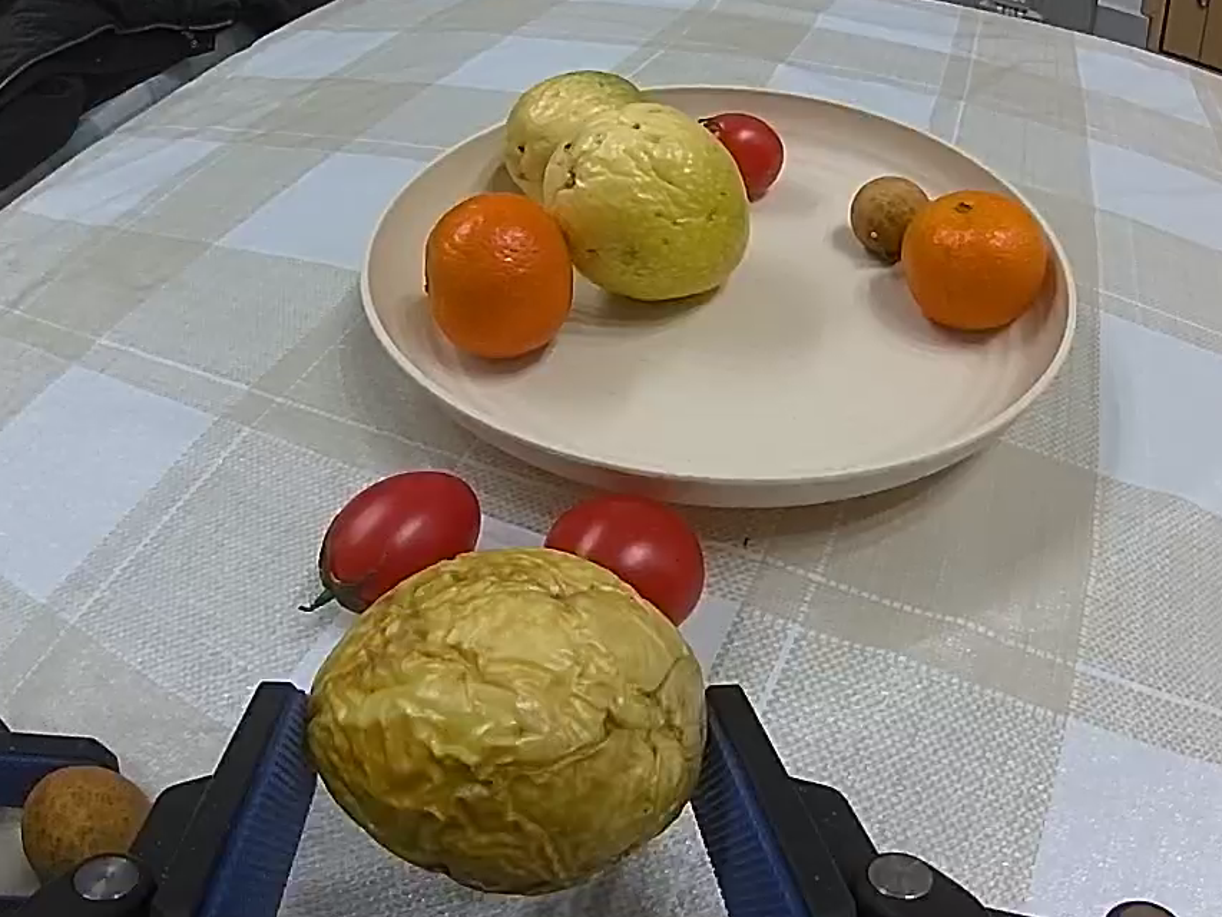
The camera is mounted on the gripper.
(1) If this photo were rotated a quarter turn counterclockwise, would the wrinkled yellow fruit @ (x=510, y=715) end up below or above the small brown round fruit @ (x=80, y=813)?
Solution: above
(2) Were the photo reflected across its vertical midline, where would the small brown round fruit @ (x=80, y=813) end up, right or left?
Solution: right
